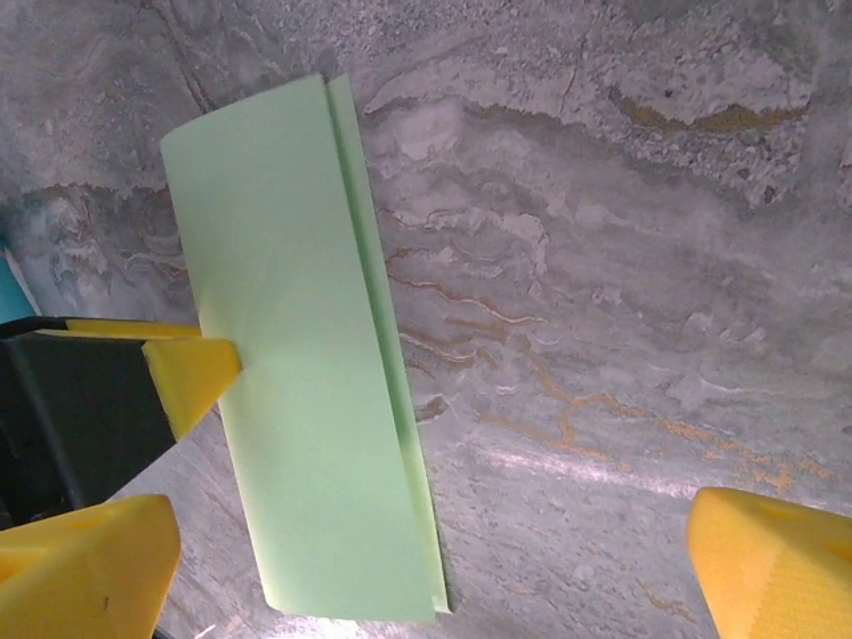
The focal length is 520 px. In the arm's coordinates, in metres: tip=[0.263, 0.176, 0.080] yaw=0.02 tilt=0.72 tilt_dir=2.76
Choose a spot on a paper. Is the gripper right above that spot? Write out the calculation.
Paper: pixel (338, 511)
Going straight down, the gripper lands at: (583, 410)
Offset right in the image ≈ -0.097 m
Offset up in the image ≈ -0.062 m
Image right, in the arm's axes = (cos(yaw), sin(yaw)) = (cos(0.02), sin(0.02)) = (1.000, 0.020)
Image up, in the arm's axes = (-sin(yaw), cos(yaw)) = (-0.020, 1.000)
Move = offset right * image right + offset up * image up = -0.097 * (1.000, 0.020) + (-0.062) * (-0.020, 1.000) = (-0.096, -0.064) m
Target = tip + move = (0.263, 0.176) + (-0.096, -0.064) = (0.167, 0.112) m
Length of the move = sqrt((-0.096)^2 + (-0.064)^2) = 0.115 m
Lined up (within 0.02 m)? 0.115 >= 0.02, so no
